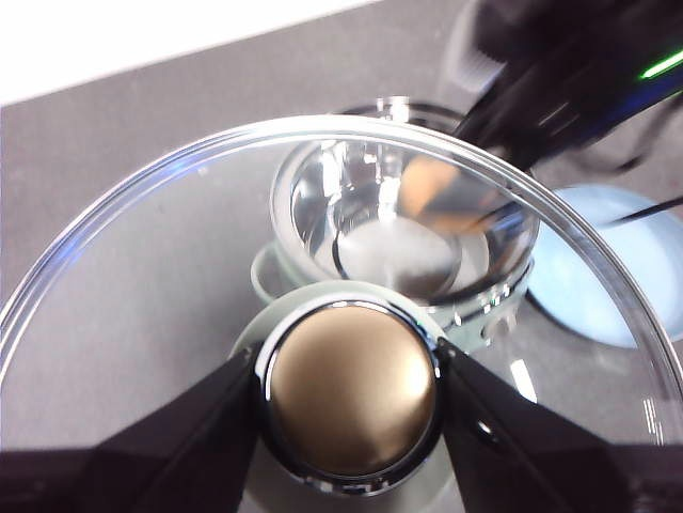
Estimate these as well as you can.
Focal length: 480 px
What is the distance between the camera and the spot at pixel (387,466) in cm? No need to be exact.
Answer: 10 cm.
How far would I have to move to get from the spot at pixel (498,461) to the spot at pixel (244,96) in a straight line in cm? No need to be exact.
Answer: 71 cm.
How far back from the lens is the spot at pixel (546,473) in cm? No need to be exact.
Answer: 7 cm.
